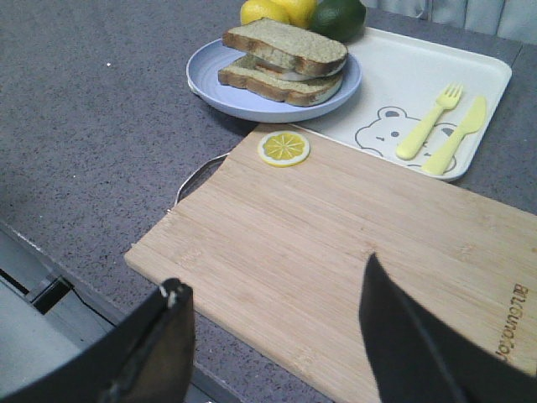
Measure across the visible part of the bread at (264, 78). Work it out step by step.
True size ≈ 15.2 cm
Edges: (220, 70), (336, 92)
Size in the image = √((336 - 220)² + (92 - 70)²) = 118 px
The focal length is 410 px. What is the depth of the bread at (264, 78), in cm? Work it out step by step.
Distance = focal length × true size / size in the image = 410 × 15.2 / 118 = 52.8 cm
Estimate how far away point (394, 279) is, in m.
0.350
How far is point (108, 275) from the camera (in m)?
0.383
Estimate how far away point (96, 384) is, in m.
0.066
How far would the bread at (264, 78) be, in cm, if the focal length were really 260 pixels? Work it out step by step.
Distance = focal length × true size / size in the image = 260 × 15.2 / 118 = 33.5 cm
